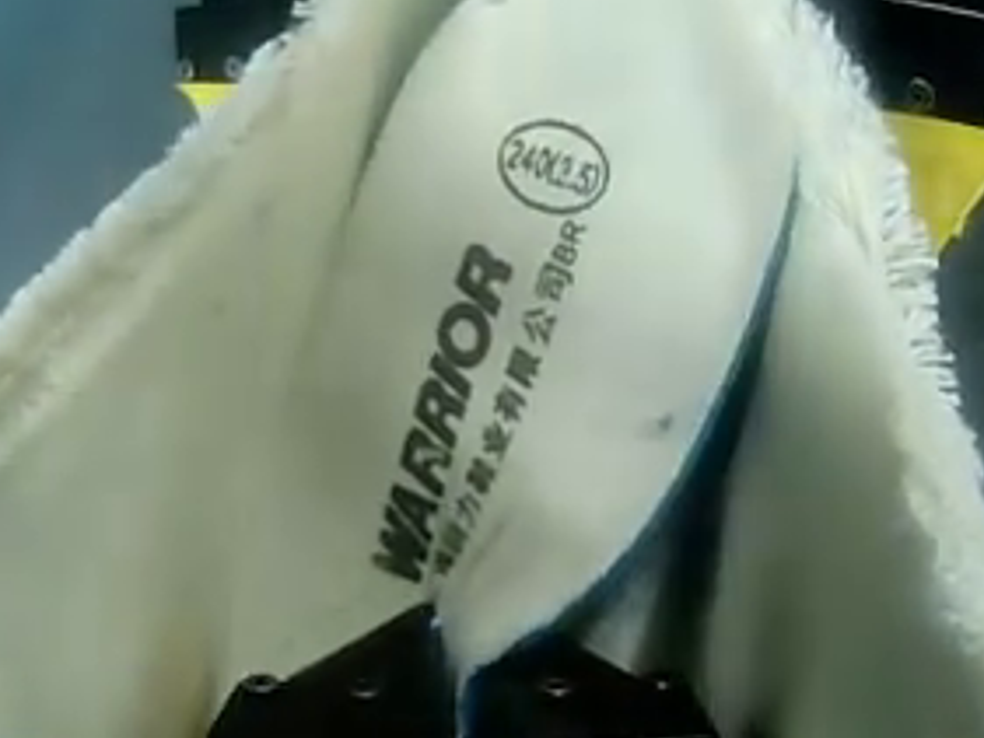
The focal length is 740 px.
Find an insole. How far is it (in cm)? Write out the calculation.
Position in the image: (562, 239)
Opposite edges: (333, 262), (723, 398)
Size in the image = sqrt((723 - 333)^2 + (398 - 262)^2) = 413 px
Actual size: about 5.5 cm
Depth = focal length * actual size / size in the image = 740 * 5.5 / 413 = 9.9 cm
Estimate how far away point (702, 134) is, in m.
0.088
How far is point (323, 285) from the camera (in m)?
0.100
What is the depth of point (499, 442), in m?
0.097
